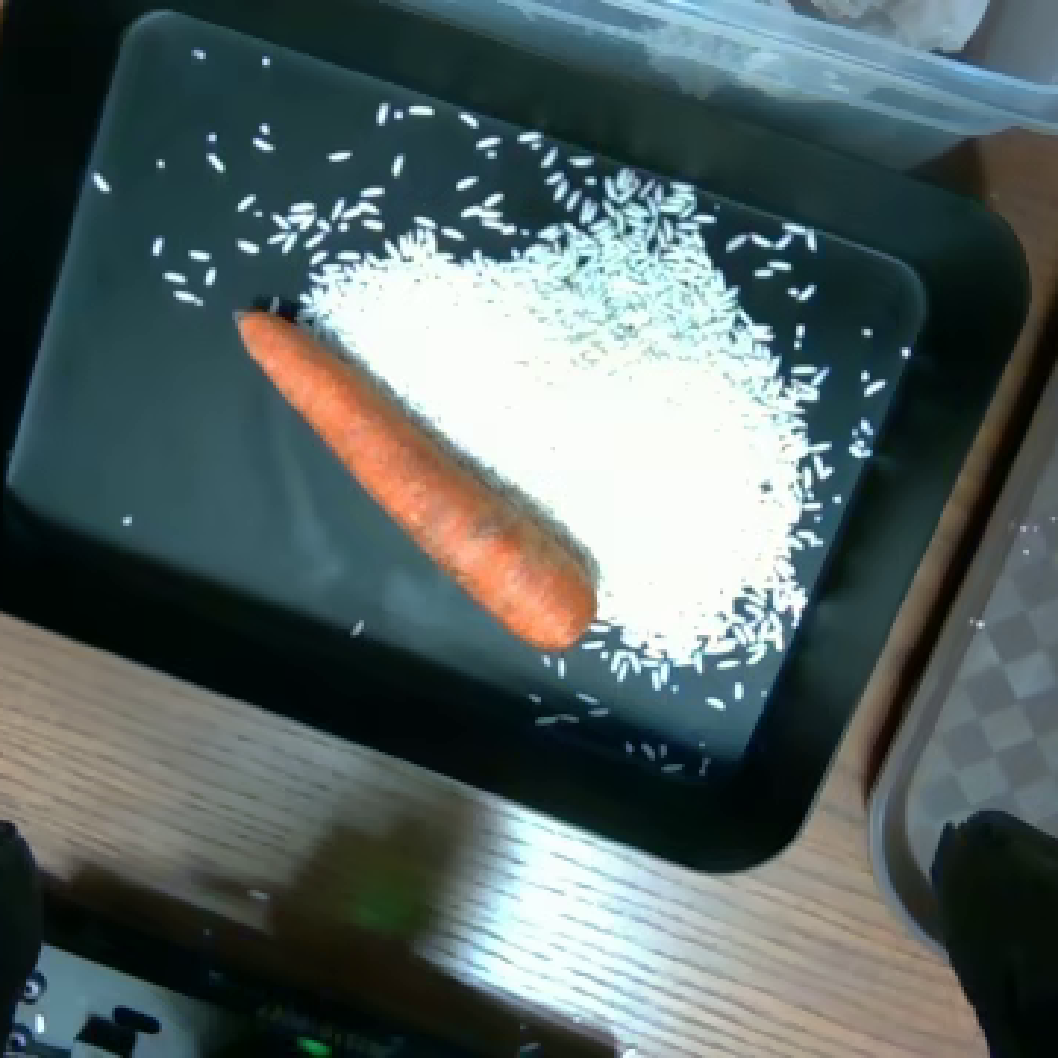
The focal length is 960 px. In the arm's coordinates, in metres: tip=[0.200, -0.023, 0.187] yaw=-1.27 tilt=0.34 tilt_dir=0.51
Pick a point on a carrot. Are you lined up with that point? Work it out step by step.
Carrot: pixel (509, 559)
Spot straight below the gripper: (522, 575)
Error right in the picture ~ -0.004 m
Error up in the picture ~ 0.004 m
Picture right, in the arm's axes = (cos(yaw), sin(yaw)) = (cos(-1.27), sin(-1.27)) = (0.296, -0.955)
Picture up, in the arm's axes = (-sin(yaw), cos(yaw)) = (0.955, 0.296)
Move = error right * picture right + error up * picture up = -0.004 * (0.296, -0.955) + 0.004 * (0.955, 0.296) = (0.003, 0.005) m
Goal = tip + move = (0.200, -0.023) + (0.003, 0.005) = (0.203, -0.018) m
Distance to move = sqrt(0.003**2 + 0.005**2) = 0.006 m
Lined up (within 0.02 m)? 0.006 < 0.02, so yes
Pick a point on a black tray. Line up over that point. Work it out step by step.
Black tray: pixel (77, 480)
Spot straight below the gripper: (522, 575)
Error right in the picture ~ -0.142 m
Error up in the picture ~ 0.023 m
Picture right, in the arm's axes = (cos(yaw), sin(yaw)) = (cos(-1.27), sin(-1.27)) = (0.296, -0.955)
Picture up, in the arm's axes = (-sin(yaw), cos(yaw)) = (0.955, 0.296)
Move = error right * picture right + error up * picture up = -0.142 * (0.296, -0.955) + 0.023 * (0.955, 0.296) = (-0.020, 0.142) m
Goal = tip + move = (0.200, -0.023) + (-0.020, 0.142) = (0.180, 0.119) m
Distance to move = sqrt((-0.020)**2 + 0.142**2) = 0.143 m
Already lined up (within 0.02 m)? 0.143 >= 0.02, so no
